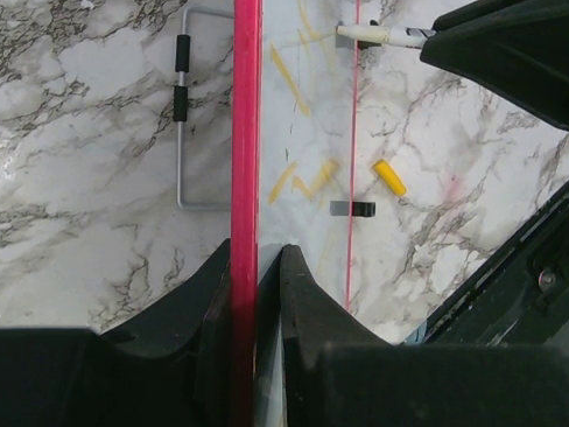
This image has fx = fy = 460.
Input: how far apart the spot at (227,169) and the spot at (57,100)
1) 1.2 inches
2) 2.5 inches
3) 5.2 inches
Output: 3
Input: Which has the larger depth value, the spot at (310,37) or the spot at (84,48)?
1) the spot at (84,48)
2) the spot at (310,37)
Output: 1
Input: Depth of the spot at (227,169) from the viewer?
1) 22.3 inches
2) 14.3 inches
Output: 2
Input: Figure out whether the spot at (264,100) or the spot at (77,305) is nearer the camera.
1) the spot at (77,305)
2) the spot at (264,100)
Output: 2
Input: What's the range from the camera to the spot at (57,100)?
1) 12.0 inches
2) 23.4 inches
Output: 1
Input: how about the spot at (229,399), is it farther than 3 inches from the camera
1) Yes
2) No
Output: 1
